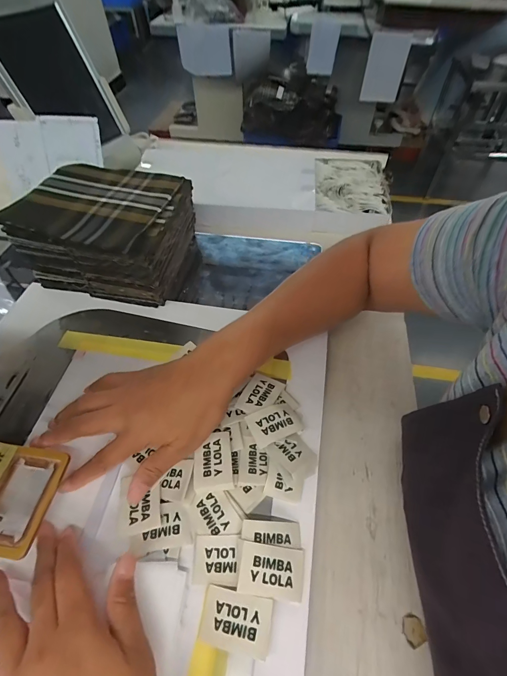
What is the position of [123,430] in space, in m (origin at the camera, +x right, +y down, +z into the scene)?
(-0.110, 0.079, 0.269)

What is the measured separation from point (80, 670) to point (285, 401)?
9.22 inches

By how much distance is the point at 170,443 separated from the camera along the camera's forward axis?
264 mm

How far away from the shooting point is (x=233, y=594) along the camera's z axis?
226 millimetres

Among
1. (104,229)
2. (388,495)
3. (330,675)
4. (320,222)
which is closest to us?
(330,675)

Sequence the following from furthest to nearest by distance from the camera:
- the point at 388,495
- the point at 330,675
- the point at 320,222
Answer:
the point at 320,222 > the point at 388,495 > the point at 330,675

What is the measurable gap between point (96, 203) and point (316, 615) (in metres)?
0.47

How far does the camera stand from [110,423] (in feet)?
0.91

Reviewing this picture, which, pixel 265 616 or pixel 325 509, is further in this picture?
pixel 325 509

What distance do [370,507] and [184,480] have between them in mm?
171

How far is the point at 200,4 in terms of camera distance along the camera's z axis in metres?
1.98

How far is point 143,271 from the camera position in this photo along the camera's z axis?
1.166 feet

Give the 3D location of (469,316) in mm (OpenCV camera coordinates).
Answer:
(187, -17, 278)

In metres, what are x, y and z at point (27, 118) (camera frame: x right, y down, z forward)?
(-0.334, -0.320, 0.504)

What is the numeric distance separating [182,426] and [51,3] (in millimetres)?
679

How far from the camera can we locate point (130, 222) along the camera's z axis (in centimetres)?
37.1

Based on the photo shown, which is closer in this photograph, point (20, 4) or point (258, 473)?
point (258, 473)

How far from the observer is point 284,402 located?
32.1cm

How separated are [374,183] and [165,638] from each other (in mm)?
627

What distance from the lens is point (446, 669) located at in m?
0.17

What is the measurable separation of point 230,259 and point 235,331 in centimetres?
20.1

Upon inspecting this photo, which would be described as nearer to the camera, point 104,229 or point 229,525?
point 229,525

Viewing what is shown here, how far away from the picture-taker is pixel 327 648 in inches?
8.81
